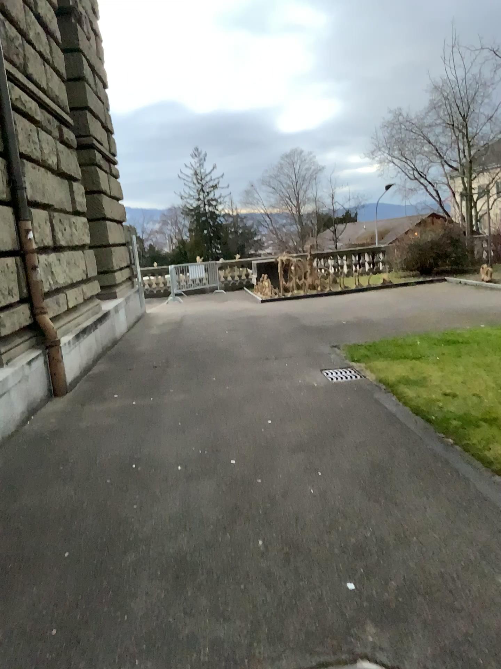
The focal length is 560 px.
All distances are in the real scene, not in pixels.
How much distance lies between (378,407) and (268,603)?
2.83 m

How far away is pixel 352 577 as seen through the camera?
2531mm

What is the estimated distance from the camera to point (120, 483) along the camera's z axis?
12.2 ft

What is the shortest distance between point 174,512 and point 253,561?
726 mm

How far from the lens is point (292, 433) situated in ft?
14.7

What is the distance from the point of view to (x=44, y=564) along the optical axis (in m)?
2.79

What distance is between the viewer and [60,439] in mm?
4672

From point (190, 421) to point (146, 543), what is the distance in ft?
6.69

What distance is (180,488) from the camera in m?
3.59

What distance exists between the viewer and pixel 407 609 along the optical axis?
7.52ft

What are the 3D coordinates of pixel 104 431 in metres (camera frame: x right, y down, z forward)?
(-1.25, 0.90, 4.80)

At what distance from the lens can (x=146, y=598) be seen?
2482 mm

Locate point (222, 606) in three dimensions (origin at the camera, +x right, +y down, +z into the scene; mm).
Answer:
(-119, 1202, 2396)

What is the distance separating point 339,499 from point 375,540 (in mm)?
504

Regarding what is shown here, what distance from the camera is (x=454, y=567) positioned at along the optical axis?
2555mm

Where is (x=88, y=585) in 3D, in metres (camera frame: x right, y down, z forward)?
(-0.75, 1.20, 2.59)
